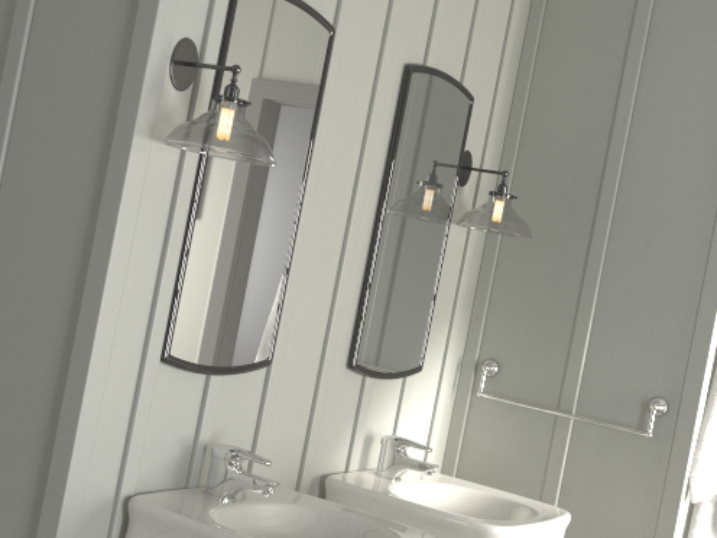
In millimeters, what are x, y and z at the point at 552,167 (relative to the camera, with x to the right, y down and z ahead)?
(608, -319, 3992)

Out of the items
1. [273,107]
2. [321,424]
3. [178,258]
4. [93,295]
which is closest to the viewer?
[93,295]

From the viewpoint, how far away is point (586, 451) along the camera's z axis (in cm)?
386

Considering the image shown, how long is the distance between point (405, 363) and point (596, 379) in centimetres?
61

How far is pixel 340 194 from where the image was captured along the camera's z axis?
326cm

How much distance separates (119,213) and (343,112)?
2.79 feet

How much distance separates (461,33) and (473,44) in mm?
63

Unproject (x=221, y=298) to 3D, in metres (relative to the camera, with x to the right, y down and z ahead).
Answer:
(-0.31, 0.07, 2.87)

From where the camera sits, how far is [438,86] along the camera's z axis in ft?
11.8

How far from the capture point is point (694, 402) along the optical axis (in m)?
3.71

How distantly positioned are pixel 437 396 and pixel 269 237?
3.80 ft

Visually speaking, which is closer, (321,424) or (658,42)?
(321,424)

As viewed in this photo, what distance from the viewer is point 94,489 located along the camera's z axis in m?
2.63

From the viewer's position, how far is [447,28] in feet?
11.8

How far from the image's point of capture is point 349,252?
3324 mm

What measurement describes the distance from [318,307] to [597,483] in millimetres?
1135

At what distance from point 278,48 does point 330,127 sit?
0.34m

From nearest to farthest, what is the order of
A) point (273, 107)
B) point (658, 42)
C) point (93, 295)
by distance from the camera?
point (93, 295) → point (273, 107) → point (658, 42)

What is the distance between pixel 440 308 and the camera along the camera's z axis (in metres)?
3.87

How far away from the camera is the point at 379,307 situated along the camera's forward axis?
3504 millimetres

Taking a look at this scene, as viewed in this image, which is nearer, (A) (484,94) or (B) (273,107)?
(B) (273,107)

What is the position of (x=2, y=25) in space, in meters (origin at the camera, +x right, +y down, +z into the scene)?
(-0.77, -0.53, 2.75)

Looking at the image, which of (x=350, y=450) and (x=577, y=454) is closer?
(x=350, y=450)
